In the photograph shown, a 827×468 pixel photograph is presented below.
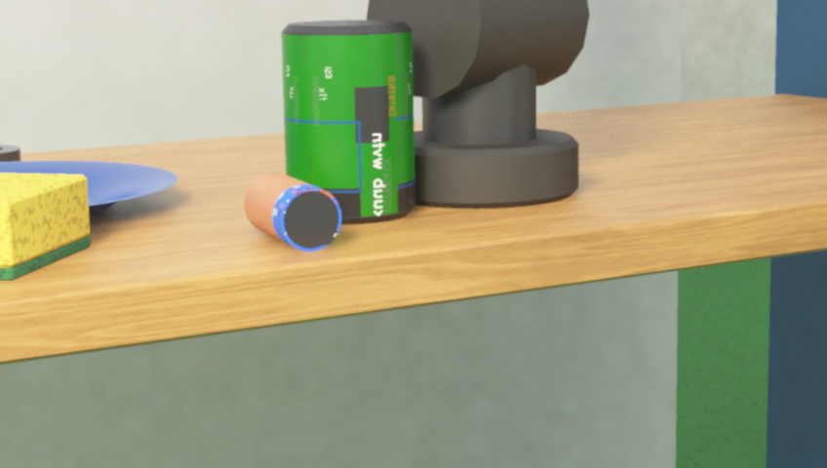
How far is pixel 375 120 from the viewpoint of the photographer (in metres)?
0.88

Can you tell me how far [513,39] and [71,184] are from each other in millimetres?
274

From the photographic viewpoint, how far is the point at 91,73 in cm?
143.0

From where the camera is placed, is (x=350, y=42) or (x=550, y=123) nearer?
(x=350, y=42)

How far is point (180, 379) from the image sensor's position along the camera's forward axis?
1516 millimetres

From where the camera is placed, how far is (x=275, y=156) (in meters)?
1.18

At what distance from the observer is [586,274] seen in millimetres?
863

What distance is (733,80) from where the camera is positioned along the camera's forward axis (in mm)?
4115

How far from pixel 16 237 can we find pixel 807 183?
50.3 centimetres

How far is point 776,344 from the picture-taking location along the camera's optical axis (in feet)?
5.29

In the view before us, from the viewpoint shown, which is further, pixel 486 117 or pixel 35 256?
pixel 486 117

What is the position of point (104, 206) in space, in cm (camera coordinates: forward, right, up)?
(92.4, -17.9, 1.6)

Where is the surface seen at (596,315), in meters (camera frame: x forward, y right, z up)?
(1.736, 0.199, -0.089)

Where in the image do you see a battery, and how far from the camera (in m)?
[293, 212], 0.804 m

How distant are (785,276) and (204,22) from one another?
2.049 ft

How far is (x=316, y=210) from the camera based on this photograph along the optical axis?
809 mm

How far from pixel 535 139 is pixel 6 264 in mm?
349
